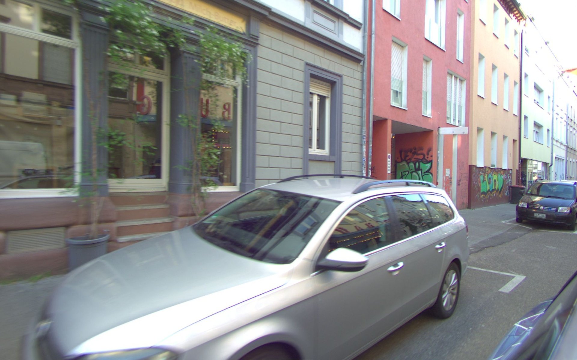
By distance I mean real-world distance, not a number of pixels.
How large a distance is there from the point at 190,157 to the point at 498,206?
1533 cm

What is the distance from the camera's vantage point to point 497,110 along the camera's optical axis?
15.6 metres

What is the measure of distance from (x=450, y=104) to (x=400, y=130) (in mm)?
2539

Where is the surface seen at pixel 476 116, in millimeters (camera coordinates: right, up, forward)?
(8788, 2659, 13668)

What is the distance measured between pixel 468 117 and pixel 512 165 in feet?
21.6

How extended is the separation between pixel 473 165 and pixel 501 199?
4289 millimetres

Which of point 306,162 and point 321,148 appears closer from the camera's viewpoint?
point 306,162

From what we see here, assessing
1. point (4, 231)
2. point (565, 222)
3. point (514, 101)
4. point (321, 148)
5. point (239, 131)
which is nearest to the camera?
point (4, 231)

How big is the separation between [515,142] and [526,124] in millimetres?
2875

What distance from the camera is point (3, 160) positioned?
4.33 meters

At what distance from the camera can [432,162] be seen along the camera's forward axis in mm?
11407

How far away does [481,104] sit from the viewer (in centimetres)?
1403

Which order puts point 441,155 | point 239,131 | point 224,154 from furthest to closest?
point 441,155 > point 224,154 > point 239,131

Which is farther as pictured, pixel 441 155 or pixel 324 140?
pixel 441 155

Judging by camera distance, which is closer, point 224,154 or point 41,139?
point 41,139

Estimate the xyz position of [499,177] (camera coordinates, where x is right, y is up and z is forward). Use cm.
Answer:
(1145, -4, 1591)

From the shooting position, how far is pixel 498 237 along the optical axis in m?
7.88

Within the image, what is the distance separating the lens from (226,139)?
689 cm

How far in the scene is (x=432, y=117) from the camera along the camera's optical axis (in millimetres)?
11068

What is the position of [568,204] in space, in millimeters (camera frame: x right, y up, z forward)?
(9027, -850, 9495)

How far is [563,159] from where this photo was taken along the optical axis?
3026 centimetres

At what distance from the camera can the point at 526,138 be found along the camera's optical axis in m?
19.3

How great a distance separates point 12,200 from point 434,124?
11969 mm
